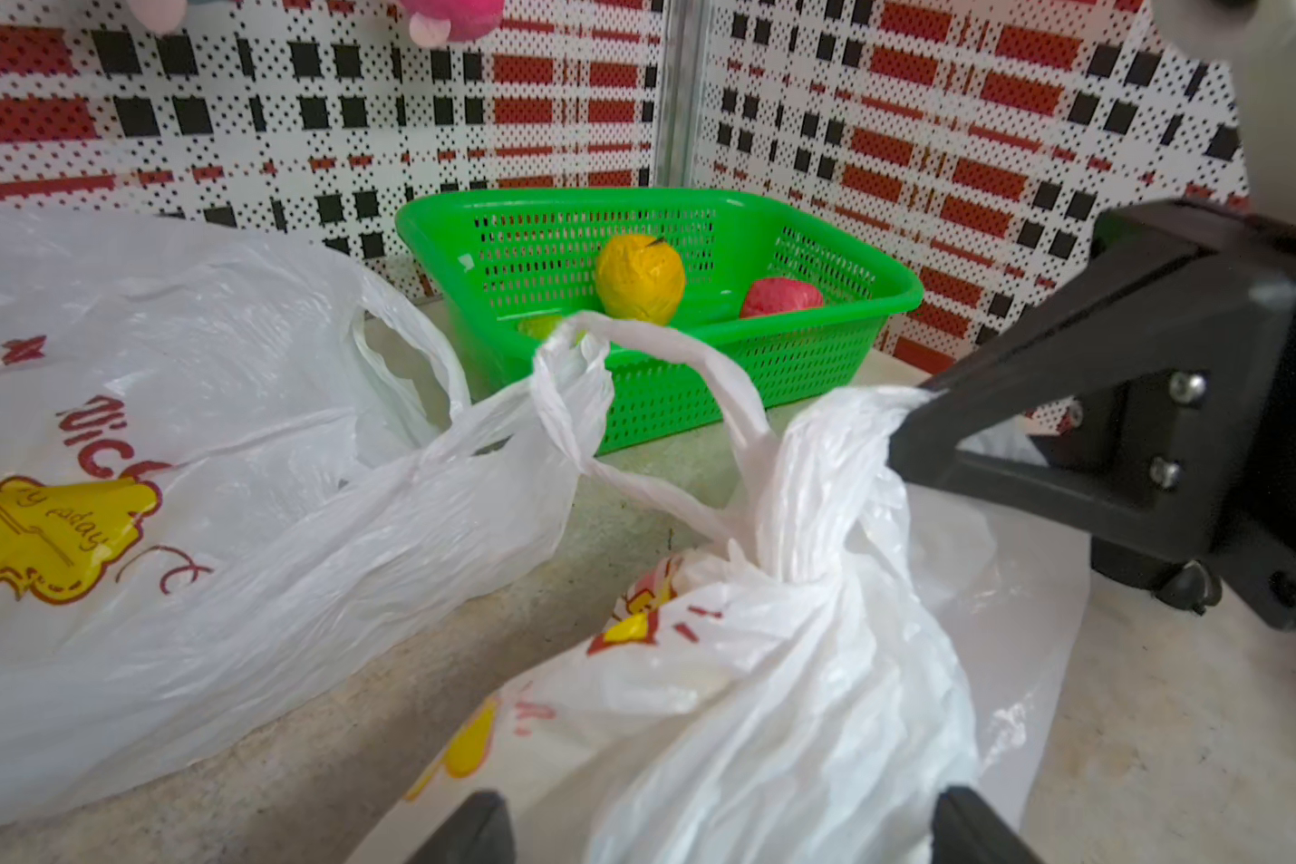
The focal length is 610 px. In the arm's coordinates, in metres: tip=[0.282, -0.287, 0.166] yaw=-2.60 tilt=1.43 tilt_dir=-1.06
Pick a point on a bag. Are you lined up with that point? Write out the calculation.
Bag: pixel (166, 509)
Going straight down, the gripper lands: below the picture
Gap right in the picture ≈ -0.224 m
Gap up in the picture ≈ 0.161 m
Picture right, in the arm's axes = (cos(yaw), sin(yaw)) = (cos(-2.60), sin(-2.60)) = (-0.857, -0.516)
Picture up, in the arm's axes = (-sin(yaw), cos(yaw)) = (0.516, -0.857)
Move = gap right × picture right + gap up × picture up = -0.224 × (-0.857, -0.516) + 0.161 × (0.516, -0.857) = (0.275, -0.022) m
New position = tip + move = (0.282, -0.287) + (0.275, -0.022) = (0.557, -0.309) m
Length of the move = √(0.275² + (-0.022)²) = 0.276 m
Lined up (within 0.02 m)? 0.276 ≥ 0.02, so no
